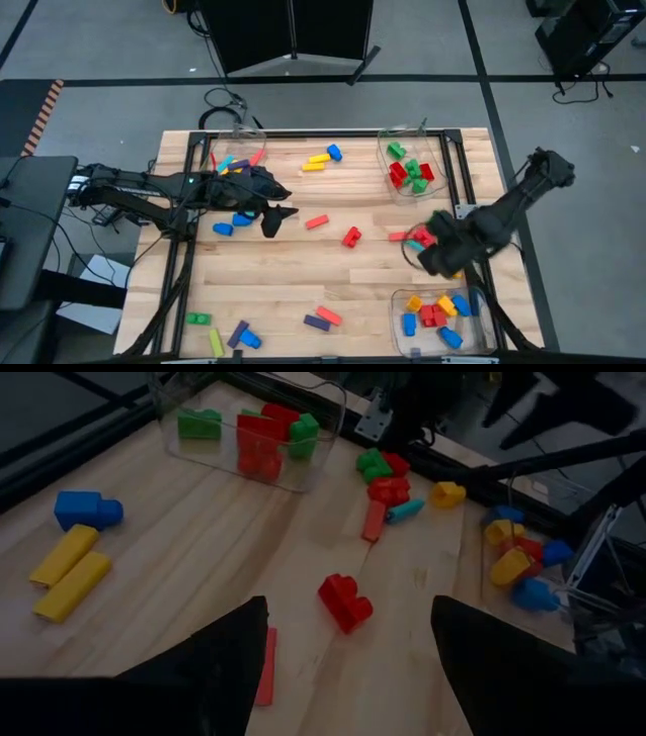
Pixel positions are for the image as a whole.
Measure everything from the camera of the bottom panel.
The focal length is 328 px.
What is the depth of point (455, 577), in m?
0.489
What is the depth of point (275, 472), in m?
0.472
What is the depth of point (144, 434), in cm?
48.3
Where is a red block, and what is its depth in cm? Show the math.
Location: (344, 600)
Edge pixels: (327, 577), (361, 623)
Apparent size = sqrt((361 - 327)^2 + (623 - 577)^2) = 57 px
Physical size: about 6.6 cm
Distance from the camera = focal length * physical size / apparent size = 328 * 6.6 / 57 = 38.0 cm
